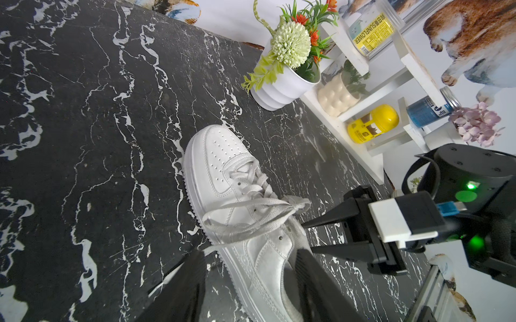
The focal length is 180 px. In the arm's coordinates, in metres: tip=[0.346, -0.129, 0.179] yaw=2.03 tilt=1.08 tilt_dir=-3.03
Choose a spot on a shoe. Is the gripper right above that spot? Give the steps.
Shoe: pixel (250, 226)
Going straight down, the gripper lands at: (177, 262)
Offset right in the image ≈ 0.055 m
Offset up in the image ≈ 0.034 m
Image right, in the arm's axes = (cos(yaw), sin(yaw)) = (cos(2.03), sin(2.03)) = (-0.443, 0.896)
Image up, in the arm's axes = (-sin(yaw), cos(yaw)) = (-0.896, -0.443)
Move = offset right · image right + offset up · image up = 0.055 · (-0.443, 0.896) + 0.034 · (-0.896, -0.443) = (-0.055, 0.034) m
Target = tip + move = (0.346, -0.129) + (-0.055, 0.034) = (0.291, -0.095) m
Length of the move = √((-0.055)² + 0.034²) = 0.065 m
Lined up (within 0.02 m)? 0.065 ≥ 0.02, so no
